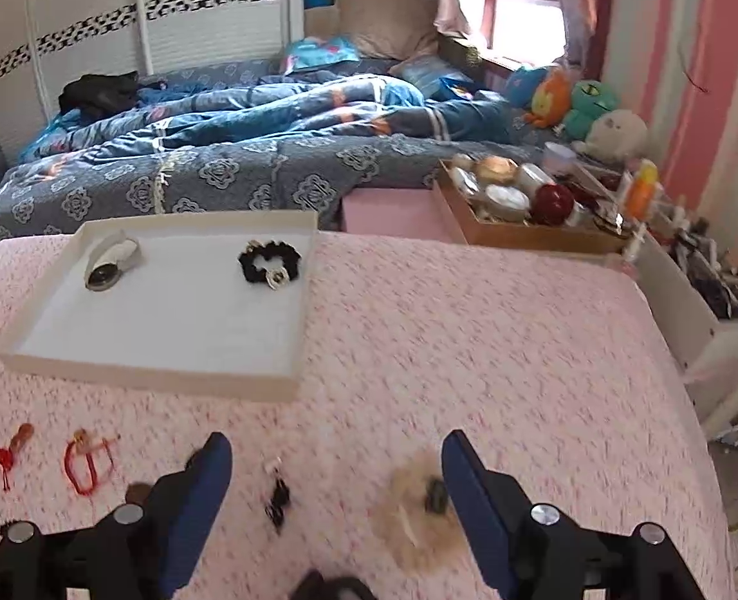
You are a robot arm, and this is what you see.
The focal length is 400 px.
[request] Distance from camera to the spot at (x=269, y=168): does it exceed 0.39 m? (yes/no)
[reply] yes
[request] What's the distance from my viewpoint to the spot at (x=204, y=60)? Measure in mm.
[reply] 2079 mm
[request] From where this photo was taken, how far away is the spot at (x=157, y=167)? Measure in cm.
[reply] 71.8 cm
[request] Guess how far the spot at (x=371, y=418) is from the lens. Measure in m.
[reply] 0.299 m
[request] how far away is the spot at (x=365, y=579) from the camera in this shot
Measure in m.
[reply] 0.206 m
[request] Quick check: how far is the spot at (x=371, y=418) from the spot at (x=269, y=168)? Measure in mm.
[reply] 584 mm
